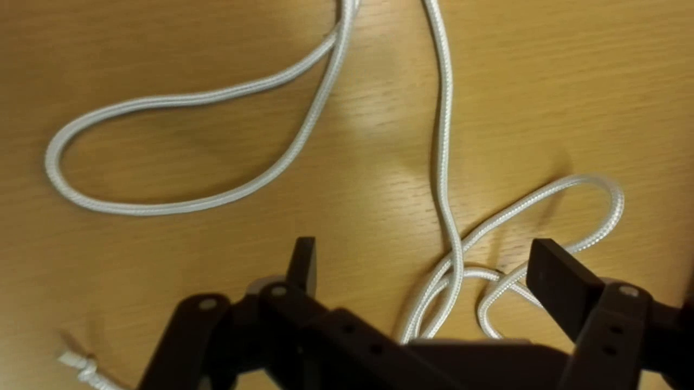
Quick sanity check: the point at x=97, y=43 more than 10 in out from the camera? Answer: no
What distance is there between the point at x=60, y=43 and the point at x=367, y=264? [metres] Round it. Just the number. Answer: 0.20
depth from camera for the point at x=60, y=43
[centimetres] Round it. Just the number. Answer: 19
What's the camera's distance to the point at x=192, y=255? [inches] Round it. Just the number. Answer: 9
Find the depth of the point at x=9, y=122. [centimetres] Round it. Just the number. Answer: 20
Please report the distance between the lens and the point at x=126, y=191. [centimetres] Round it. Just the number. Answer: 21
